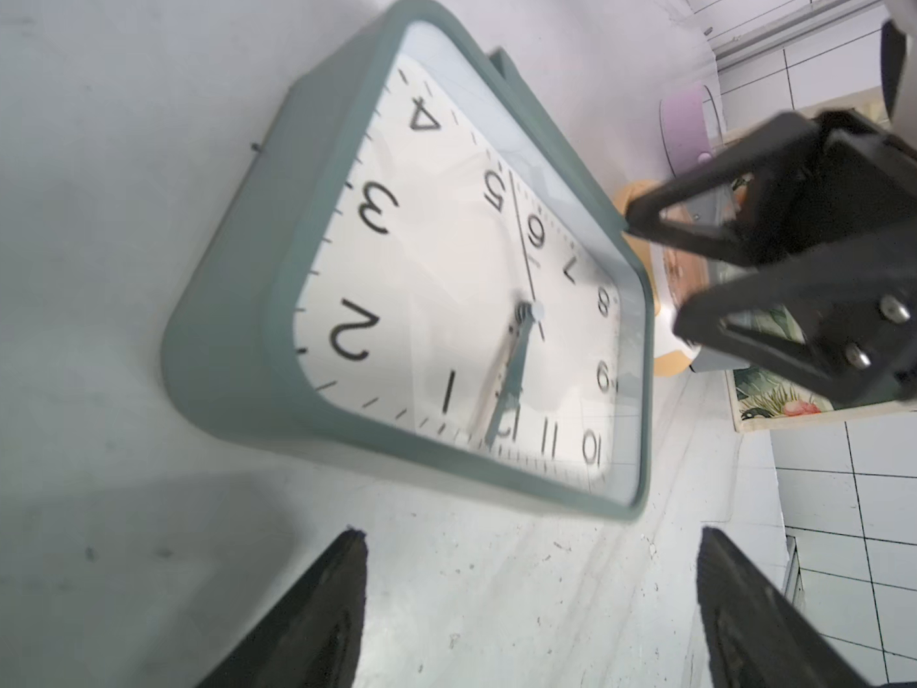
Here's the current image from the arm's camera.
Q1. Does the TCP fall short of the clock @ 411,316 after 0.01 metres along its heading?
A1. yep

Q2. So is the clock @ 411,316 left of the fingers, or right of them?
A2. left

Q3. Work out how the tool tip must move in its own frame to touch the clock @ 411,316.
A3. left: 0.026 metres / up: 0.037 metres / forward: 0.030 metres

